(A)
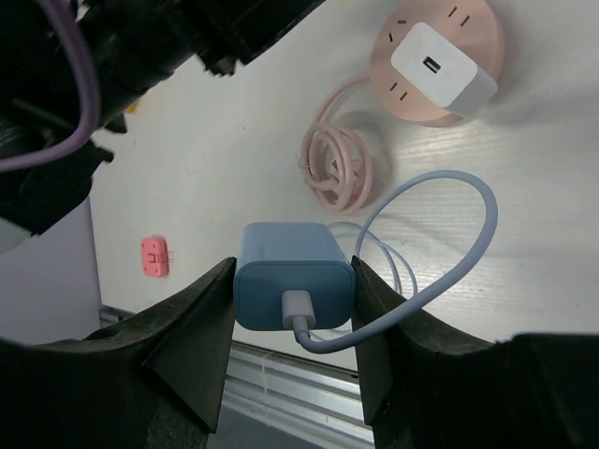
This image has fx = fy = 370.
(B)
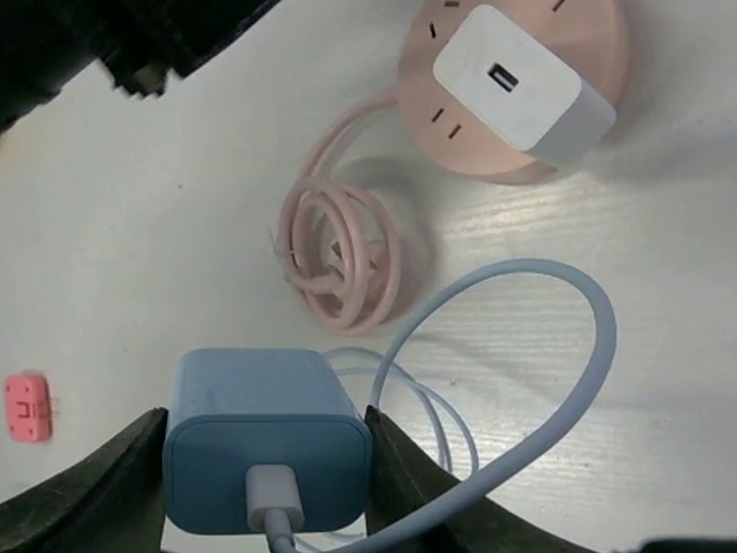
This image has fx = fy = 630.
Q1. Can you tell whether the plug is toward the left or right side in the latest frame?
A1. Right.

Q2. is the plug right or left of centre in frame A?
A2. Right.

